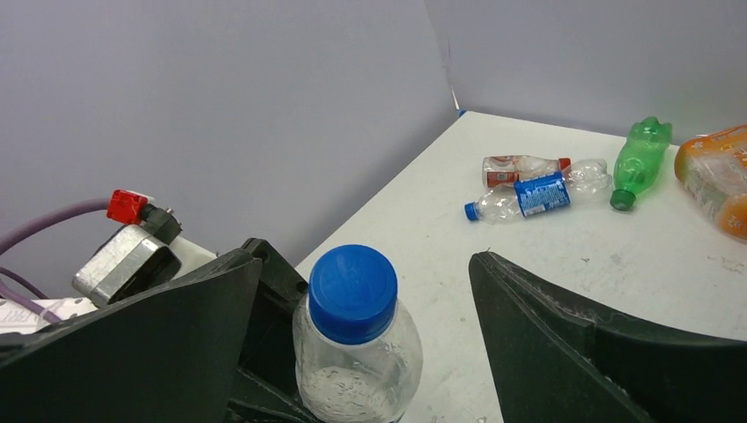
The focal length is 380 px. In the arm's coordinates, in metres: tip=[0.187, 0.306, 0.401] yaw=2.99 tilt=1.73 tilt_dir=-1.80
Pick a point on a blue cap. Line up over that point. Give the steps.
Blue cap: at (353, 277)
Where the gripper would land: below the image
Error right in the image ≈ 0.002 m
Error up in the image ≈ -0.018 m (measured parallel to the ground, though from here the point appears above the landing spot)
Image right, in the arm's axes = (cos(yaw), sin(yaw)) = (cos(2.99), sin(2.99)) = (-0.989, 0.151)
Image up, in the arm's axes = (-sin(yaw), cos(yaw)) = (-0.151, -0.989)
Move = error right × image right + error up × image up = 0.002 × (-0.989, 0.151) + (-0.018) × (-0.151, -0.989) = (0.001, 0.018) m
New position = tip + move = (0.187, 0.306) + (0.001, 0.018) = (0.188, 0.324) m
Distance to move = √(0.001² + 0.018²) = 0.018 m
Lined up before moving (within 0.02 m)? 0.018 < 0.02, so yes
